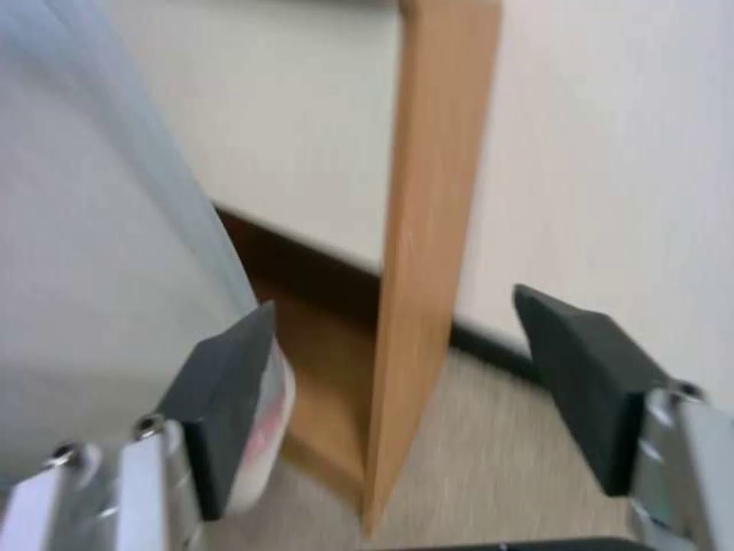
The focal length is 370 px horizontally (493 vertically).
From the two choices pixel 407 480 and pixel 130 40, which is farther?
pixel 407 480

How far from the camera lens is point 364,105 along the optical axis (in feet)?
0.979

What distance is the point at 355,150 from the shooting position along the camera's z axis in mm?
316

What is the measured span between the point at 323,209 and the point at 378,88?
103mm

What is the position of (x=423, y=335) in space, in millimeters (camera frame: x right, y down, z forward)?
(76, 60, 506)

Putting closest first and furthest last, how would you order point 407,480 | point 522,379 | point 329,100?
point 329,100
point 407,480
point 522,379

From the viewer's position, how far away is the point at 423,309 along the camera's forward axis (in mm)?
483

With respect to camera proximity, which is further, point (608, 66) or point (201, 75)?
point (608, 66)

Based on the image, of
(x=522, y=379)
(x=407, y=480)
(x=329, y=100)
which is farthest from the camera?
(x=522, y=379)

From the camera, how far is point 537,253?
646 millimetres

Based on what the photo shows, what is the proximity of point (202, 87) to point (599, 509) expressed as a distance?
621mm

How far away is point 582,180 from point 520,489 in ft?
1.191

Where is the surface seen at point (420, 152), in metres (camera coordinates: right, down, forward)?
(0.049, -0.088, 0.351)

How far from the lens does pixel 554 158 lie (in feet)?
1.914

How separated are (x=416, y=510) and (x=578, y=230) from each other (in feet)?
1.384

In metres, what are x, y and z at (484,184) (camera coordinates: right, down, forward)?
(0.202, -0.121, 0.643)

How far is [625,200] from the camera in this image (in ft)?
1.845

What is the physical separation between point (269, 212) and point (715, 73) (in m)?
0.575

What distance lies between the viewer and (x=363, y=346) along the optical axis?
57.1 centimetres

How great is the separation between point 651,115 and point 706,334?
281 mm

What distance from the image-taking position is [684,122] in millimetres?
502

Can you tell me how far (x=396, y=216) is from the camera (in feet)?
1.106

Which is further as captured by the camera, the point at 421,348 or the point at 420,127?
the point at 421,348
